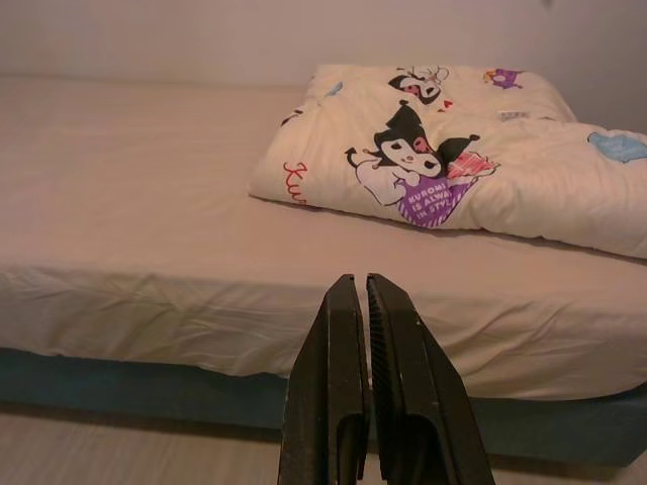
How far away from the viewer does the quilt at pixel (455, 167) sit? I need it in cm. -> 63.6 centimeters
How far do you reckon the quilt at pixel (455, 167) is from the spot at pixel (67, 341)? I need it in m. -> 0.664 meters
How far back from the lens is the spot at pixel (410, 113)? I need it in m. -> 0.736 meters
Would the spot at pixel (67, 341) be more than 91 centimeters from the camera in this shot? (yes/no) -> No
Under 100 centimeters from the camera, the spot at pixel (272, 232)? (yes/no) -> Yes
